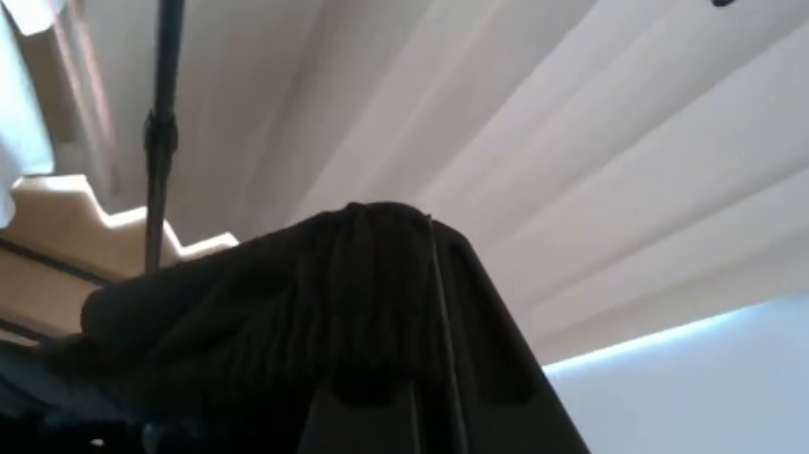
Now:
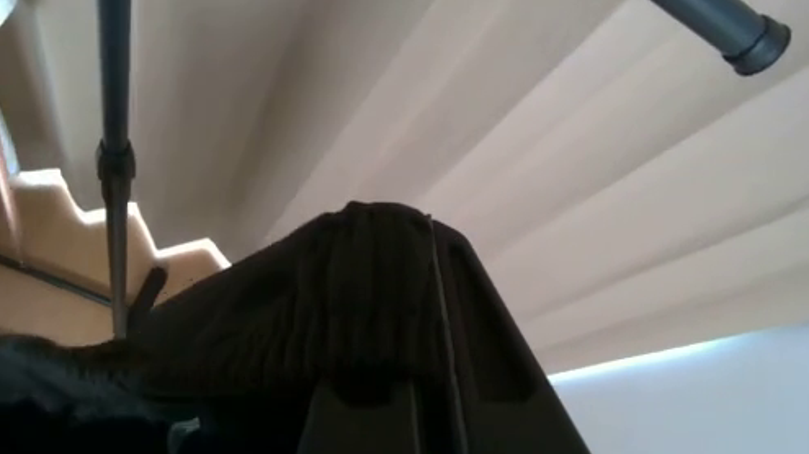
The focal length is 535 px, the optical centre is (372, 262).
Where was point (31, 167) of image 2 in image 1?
[61, 171]
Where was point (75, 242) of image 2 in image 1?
[101, 243]
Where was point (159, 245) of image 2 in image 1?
[183, 243]
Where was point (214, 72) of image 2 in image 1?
[238, 69]
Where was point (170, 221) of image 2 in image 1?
[194, 218]
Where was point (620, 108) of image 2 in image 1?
[619, 85]
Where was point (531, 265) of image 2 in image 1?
[541, 247]
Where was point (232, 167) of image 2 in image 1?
[252, 162]
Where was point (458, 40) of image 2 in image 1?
[466, 27]
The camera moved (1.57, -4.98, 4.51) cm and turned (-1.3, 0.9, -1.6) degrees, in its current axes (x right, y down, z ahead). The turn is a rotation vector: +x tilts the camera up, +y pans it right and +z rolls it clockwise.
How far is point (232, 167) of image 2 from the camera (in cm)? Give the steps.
Same point in image 1: (252, 162)
Lens distortion: small
Without the rotation = (252, 162) rotated by (1.3, -0.9, 1.6) degrees = (246, 146)
Shift in y = 146 - 167 = -21 px
Pixels from centre = 146 - 262 = -116 px
Depth = (focal length · move down - pixels from centre · move ahead) / shift = (535 · (-4.98) - (-116) · 4.51) / (-21) = (-2664.3 - (-523.16)) / (-21) = -2141.14 / (-21) = 102.0 cm
